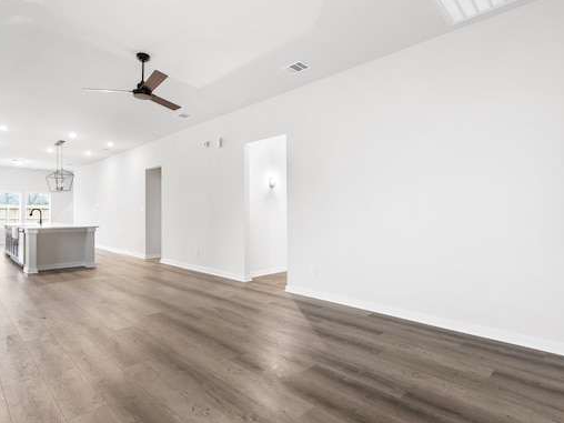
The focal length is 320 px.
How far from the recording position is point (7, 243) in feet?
25.9

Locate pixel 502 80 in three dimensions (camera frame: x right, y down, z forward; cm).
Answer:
(191, -114, 296)

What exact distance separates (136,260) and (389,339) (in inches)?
247

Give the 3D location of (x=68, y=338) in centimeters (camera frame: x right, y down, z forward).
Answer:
(-193, 114, 271)

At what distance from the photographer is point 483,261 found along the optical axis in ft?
9.91

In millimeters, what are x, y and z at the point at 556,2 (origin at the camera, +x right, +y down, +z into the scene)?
(2169, -1656, 2739)

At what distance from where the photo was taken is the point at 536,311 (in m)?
2.79

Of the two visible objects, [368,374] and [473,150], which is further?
[473,150]

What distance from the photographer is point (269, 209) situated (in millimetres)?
5874

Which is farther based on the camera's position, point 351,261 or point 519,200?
point 351,261

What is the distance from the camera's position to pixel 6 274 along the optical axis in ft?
18.0

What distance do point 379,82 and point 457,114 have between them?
93 centimetres

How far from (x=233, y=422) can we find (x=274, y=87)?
3.88m

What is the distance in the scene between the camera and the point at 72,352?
7.96ft

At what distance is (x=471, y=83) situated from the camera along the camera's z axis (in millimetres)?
3110

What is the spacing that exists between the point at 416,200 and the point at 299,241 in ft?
5.30

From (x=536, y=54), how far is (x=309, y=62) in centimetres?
203

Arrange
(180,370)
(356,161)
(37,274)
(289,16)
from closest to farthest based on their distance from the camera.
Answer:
(180,370)
(289,16)
(356,161)
(37,274)

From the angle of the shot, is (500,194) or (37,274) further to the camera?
(37,274)

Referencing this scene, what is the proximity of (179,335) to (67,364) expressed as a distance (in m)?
0.89

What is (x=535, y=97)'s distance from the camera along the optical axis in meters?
2.82

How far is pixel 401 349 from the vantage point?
2689 mm

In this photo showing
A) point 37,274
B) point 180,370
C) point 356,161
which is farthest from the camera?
point 37,274
